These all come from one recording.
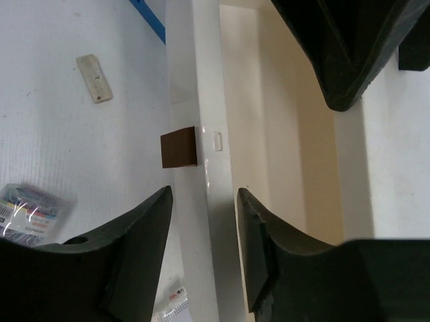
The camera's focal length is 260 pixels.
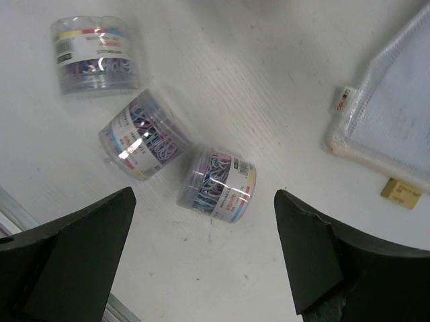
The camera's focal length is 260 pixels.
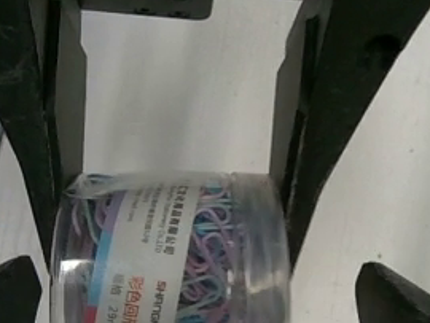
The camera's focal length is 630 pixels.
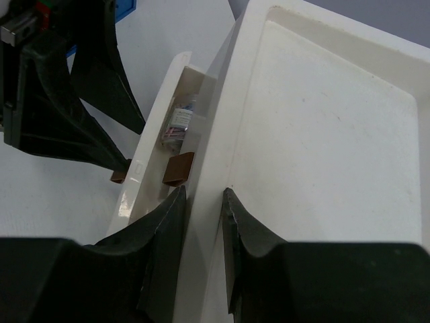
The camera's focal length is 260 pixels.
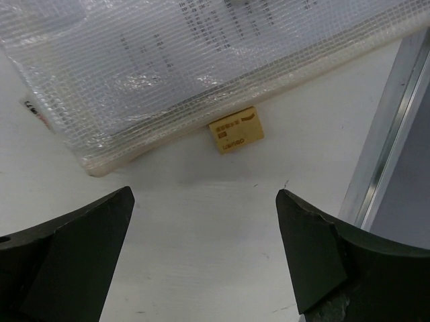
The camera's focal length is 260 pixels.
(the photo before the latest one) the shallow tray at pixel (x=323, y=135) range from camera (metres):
0.19
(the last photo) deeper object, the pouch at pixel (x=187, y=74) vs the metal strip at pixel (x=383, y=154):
metal strip
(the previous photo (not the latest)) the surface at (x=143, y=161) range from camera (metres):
0.24
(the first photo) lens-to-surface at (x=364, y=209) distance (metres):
0.13
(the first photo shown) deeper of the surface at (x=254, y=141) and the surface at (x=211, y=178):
surface at (x=254, y=141)
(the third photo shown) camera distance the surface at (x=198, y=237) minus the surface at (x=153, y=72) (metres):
-0.16
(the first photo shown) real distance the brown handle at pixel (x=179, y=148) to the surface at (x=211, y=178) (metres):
0.03
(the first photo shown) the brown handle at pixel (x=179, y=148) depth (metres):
0.14
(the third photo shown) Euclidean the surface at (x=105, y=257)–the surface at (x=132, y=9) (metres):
0.08
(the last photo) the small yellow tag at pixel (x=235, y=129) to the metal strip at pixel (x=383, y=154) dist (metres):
0.13
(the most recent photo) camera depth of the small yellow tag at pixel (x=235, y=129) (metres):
0.17
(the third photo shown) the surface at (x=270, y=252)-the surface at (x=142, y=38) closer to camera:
surface at (x=270, y=252)
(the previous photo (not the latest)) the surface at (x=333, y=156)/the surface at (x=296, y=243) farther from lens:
surface at (x=333, y=156)
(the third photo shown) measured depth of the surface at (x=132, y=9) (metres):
0.19
